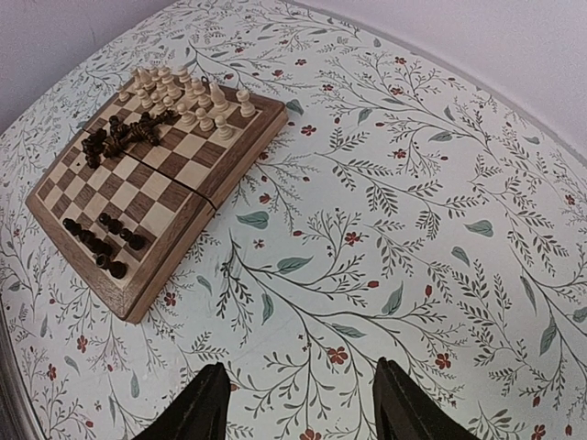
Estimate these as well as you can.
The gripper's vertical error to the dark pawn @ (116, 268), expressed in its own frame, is 0.07 meters down.
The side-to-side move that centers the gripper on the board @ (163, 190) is 0.14 meters left.
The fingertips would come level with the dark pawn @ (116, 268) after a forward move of 0.15 meters.
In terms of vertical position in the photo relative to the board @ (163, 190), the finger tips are further down.
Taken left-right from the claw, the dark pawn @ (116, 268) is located 0.17 meters left.
